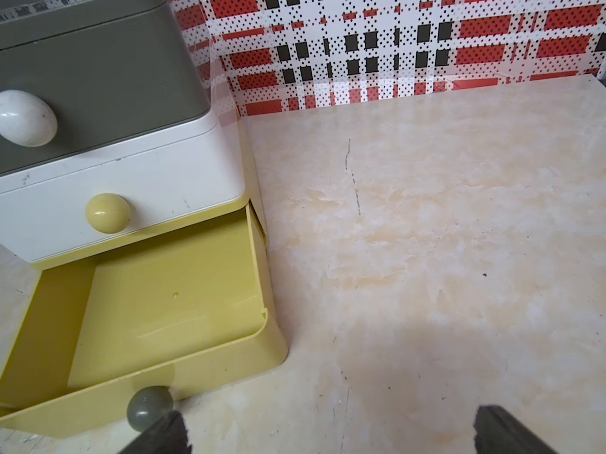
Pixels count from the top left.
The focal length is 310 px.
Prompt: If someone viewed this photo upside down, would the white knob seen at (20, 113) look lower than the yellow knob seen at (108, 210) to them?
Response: yes

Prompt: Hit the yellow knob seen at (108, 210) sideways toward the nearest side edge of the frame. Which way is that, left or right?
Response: left

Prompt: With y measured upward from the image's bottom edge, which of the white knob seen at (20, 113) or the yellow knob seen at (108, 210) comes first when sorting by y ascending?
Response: the yellow knob

